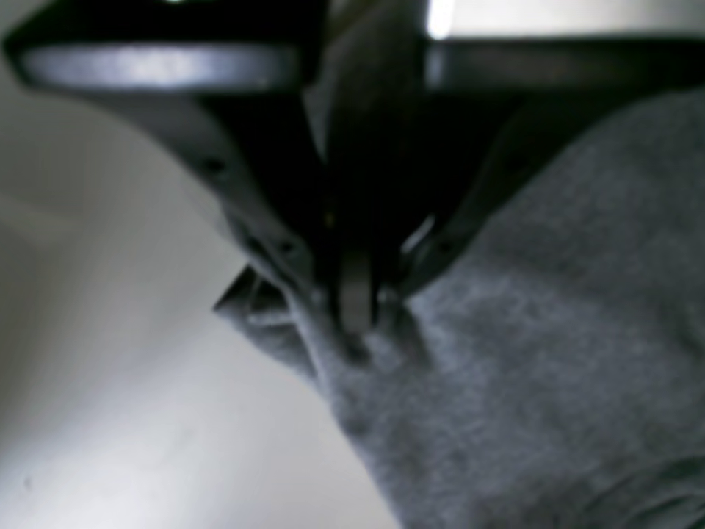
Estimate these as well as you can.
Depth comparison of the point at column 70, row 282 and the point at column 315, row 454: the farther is the point at column 315, row 454.
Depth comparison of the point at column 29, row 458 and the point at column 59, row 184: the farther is the point at column 29, row 458.
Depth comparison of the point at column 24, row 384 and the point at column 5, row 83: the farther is the point at column 24, row 384.
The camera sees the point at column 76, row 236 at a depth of 15.6 centimeters.
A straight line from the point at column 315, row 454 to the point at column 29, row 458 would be 12.8 centimeters long.
